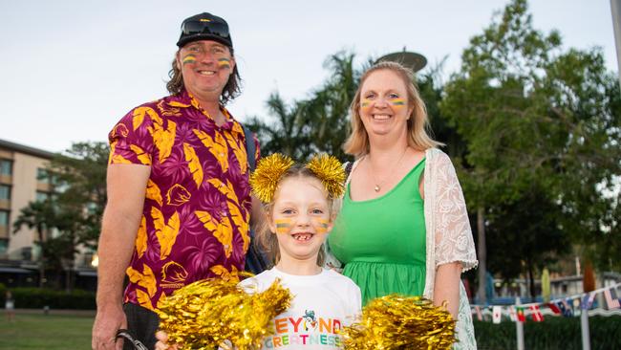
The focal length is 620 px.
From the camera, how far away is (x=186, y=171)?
2980 millimetres

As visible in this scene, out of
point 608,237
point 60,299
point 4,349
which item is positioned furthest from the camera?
point 60,299

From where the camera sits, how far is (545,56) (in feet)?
51.4

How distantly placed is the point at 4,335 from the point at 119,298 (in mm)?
18514

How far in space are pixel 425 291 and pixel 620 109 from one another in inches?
567

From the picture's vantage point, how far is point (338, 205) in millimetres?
2869

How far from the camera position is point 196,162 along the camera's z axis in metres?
3.03

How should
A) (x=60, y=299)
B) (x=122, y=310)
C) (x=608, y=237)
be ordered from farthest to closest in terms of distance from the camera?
(x=60, y=299) → (x=608, y=237) → (x=122, y=310)

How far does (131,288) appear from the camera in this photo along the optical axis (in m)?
2.96

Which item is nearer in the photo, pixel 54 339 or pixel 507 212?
pixel 54 339

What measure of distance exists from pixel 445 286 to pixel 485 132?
13.7 metres

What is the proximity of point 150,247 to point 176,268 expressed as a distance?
158 mm

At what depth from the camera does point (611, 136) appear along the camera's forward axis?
15461 millimetres

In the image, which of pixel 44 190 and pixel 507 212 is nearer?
pixel 507 212

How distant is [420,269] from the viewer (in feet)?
9.59

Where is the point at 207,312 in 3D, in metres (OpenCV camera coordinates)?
(-0.33, 0.44, 2.01)

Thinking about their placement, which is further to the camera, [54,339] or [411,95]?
[54,339]

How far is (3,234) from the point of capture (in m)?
62.2

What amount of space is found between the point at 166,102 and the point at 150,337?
1.16m

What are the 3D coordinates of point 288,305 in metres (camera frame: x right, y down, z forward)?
(-0.08, 0.46, 2.22)

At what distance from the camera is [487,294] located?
26141 millimetres

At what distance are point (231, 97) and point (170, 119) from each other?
77cm

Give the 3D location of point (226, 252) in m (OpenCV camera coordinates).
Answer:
(-0.40, 0.37, 3.00)
